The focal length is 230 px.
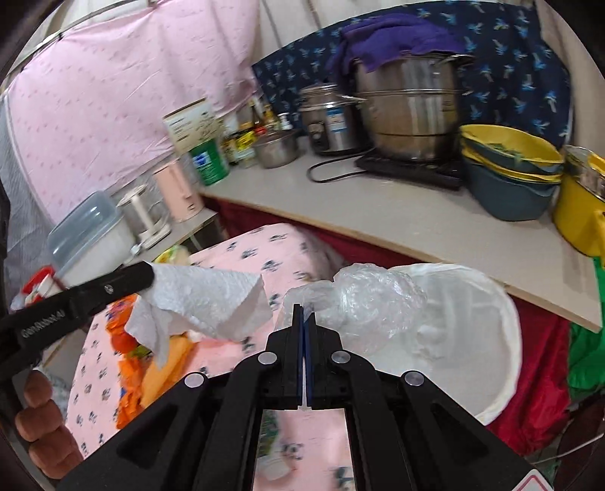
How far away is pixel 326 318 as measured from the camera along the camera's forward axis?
0.410 feet

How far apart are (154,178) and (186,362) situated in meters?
0.757

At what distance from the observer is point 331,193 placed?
54.5 centimetres

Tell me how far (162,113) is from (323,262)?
99.6cm

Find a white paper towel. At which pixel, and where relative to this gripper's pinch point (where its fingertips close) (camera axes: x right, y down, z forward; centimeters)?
(204, 302), offset (-6.7, -0.4, 1.4)

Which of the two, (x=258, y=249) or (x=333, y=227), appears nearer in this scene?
(x=333, y=227)

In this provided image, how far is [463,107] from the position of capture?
0.369m

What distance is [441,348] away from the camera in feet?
1.192

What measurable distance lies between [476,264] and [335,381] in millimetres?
317

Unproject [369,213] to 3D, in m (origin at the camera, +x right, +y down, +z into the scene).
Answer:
(0.126, -0.078, 0.439)

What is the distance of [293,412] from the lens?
222 mm

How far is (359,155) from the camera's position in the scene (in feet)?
2.347

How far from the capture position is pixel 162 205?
917mm

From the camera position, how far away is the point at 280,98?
106.7cm

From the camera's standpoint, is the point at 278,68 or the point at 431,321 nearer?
the point at 431,321

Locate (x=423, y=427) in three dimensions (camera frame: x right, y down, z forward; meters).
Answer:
(0.033, 0.047, 0.045)

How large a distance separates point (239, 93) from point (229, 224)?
2.486ft

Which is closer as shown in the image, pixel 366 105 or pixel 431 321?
pixel 431 321
